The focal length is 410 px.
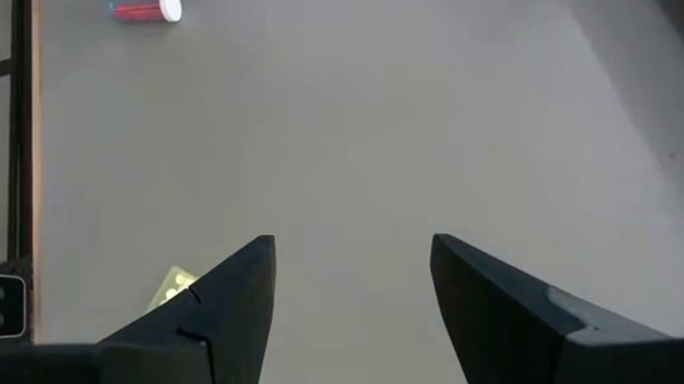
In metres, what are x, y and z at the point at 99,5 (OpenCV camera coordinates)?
(-0.231, -0.177, 0.374)

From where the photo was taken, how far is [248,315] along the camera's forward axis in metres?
0.07

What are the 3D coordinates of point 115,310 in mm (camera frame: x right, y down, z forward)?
(-165, 86, 289)

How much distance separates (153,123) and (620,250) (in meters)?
0.36

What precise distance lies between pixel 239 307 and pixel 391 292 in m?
0.23

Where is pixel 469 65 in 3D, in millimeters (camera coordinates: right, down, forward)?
(102, -102, 332)

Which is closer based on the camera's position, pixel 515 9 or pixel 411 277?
pixel 411 277

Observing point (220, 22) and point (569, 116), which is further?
point (220, 22)

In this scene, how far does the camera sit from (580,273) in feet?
0.92

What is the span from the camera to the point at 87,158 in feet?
1.07

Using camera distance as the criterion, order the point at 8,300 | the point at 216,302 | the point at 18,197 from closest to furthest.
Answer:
the point at 216,302 < the point at 8,300 < the point at 18,197

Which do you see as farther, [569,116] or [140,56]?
[140,56]

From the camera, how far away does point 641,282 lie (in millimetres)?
275

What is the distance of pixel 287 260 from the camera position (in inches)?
11.53

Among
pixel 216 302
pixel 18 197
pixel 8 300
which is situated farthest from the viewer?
pixel 18 197

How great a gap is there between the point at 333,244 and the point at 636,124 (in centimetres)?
23.9

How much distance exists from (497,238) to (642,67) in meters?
0.18

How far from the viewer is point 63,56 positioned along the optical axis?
360 millimetres

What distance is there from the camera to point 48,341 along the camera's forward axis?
28.5cm

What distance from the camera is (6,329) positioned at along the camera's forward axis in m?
0.26

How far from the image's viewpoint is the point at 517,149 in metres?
0.31

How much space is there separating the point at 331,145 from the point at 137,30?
0.22 m
